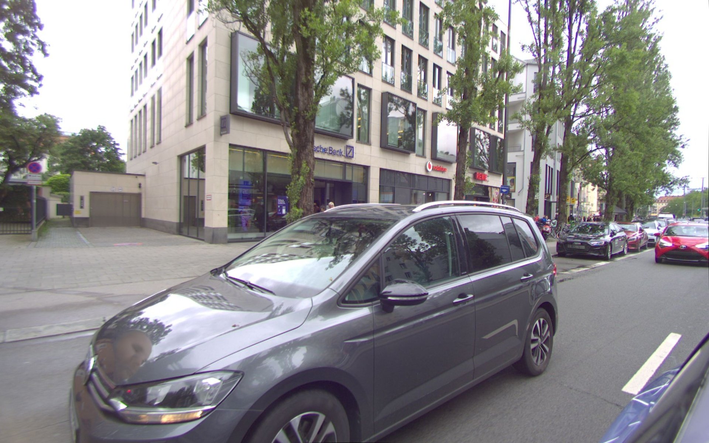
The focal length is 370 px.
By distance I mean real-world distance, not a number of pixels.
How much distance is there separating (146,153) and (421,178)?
18714 millimetres

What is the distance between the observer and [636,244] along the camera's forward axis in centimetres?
1741

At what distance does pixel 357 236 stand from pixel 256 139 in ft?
42.3

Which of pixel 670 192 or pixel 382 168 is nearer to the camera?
pixel 382 168

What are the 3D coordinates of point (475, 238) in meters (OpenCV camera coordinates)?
(1.02, 0.16, 2.96)

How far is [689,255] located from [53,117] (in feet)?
126

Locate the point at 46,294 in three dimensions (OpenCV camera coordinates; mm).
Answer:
(-4954, 1214, 5989)

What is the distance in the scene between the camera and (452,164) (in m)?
27.7

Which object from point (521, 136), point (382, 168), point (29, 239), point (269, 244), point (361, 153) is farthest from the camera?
point (521, 136)

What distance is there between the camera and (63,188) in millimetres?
37690

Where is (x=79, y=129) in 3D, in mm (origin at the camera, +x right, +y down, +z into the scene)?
(-52785, -16441, 71550)

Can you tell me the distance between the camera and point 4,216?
2570cm

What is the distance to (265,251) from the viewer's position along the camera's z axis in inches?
132

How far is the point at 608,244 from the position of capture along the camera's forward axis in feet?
45.7

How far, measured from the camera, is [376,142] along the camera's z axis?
21.4m

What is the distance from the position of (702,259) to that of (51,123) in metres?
36.3

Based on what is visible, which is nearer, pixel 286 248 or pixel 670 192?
pixel 286 248

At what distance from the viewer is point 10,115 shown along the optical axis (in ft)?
82.8

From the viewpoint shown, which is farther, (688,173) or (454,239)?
(688,173)

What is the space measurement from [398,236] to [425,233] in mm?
822

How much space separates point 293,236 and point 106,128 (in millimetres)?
88508

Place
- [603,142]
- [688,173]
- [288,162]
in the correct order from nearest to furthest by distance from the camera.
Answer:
[288,162] → [603,142] → [688,173]

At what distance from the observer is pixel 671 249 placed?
510 inches
